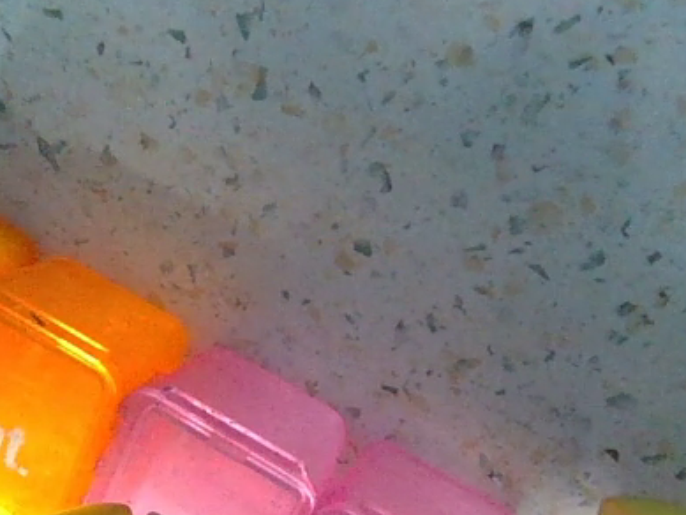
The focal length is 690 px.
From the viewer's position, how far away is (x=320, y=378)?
10.6 cm

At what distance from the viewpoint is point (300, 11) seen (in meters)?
0.097

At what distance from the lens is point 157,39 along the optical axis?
0.336ft

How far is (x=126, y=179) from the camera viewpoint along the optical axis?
10.8cm

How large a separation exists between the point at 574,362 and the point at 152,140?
0.070 metres

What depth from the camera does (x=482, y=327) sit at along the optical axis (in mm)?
99

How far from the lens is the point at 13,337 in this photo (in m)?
0.090

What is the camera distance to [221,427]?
0.088m

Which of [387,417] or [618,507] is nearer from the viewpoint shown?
[618,507]

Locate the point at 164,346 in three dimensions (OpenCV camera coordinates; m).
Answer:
(-0.026, 0.013, 0.102)

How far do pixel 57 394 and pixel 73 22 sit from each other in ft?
0.183

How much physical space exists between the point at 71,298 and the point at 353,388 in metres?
0.043

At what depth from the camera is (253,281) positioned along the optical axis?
106mm

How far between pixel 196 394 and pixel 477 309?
41 millimetres

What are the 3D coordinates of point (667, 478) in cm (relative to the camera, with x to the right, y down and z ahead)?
(4.6, 3.2, 9.6)

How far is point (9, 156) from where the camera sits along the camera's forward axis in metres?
0.112

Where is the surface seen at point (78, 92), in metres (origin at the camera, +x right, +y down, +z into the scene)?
(-0.041, -0.025, 0.107)
